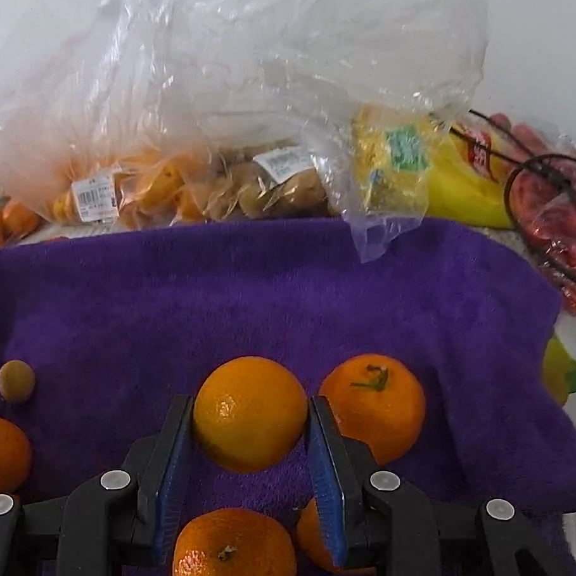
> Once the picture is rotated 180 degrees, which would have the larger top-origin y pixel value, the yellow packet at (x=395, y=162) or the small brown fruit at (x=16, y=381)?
The yellow packet.
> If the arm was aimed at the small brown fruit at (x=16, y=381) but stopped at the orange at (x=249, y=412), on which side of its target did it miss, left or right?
Right.
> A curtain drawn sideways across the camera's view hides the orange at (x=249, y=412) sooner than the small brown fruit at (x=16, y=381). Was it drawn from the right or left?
Right.
